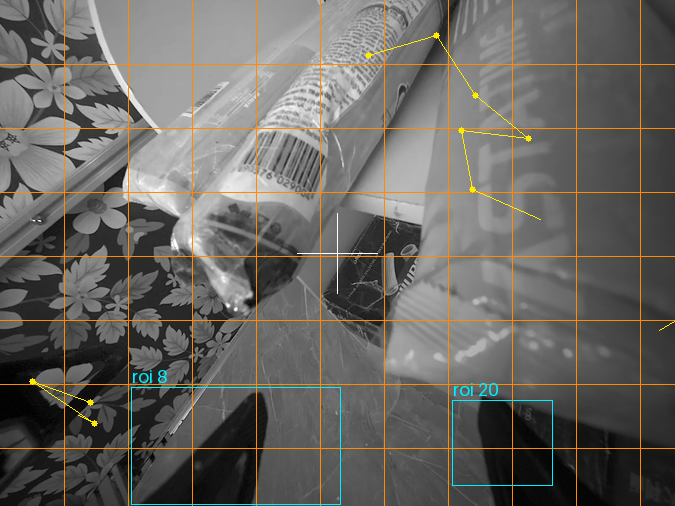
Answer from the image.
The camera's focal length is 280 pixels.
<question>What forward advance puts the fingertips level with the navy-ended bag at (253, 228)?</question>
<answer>2.8 centimeters ahead.</answer>
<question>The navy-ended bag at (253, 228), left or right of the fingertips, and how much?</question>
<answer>That's 3.9 centimeters left.</answer>
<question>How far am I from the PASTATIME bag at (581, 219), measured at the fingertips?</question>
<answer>Distance is 8.0 centimeters.</answer>
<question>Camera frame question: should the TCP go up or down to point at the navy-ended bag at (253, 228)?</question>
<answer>Should be up.</answer>
